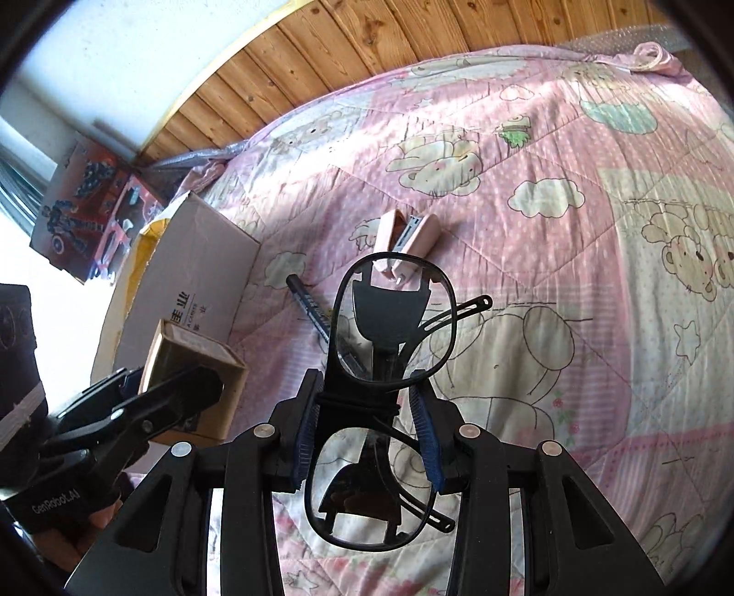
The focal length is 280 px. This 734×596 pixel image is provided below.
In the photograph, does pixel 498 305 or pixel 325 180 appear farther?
pixel 325 180

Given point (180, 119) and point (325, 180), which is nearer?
point (325, 180)

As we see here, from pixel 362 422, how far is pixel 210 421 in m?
0.075

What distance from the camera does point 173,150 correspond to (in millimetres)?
605

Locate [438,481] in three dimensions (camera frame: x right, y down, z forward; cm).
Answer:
(2.1, 5.0, 6.7)

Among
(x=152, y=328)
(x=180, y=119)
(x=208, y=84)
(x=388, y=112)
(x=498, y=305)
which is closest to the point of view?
(x=498, y=305)

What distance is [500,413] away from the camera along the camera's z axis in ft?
0.481

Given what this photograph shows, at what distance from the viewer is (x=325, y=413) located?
104mm

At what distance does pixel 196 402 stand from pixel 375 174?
279 millimetres

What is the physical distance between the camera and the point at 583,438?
0.113 m

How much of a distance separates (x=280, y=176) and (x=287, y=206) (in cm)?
9.6

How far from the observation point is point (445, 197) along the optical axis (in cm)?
23.2

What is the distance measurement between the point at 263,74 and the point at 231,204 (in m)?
0.281

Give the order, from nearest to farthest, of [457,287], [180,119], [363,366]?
[363,366] → [457,287] → [180,119]

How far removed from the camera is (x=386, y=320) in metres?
0.116

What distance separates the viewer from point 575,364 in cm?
13.3

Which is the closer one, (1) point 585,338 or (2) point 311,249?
(1) point 585,338

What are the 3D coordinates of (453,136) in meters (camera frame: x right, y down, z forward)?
(0.097, -0.181, 0.257)

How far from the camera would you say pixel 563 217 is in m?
0.169

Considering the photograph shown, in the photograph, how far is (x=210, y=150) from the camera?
0.596m

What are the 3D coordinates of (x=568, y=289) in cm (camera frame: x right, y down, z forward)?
(13.5, -1.0, 15.2)

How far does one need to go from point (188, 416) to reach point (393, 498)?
0.306 feet

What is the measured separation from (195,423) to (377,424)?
0.282 ft
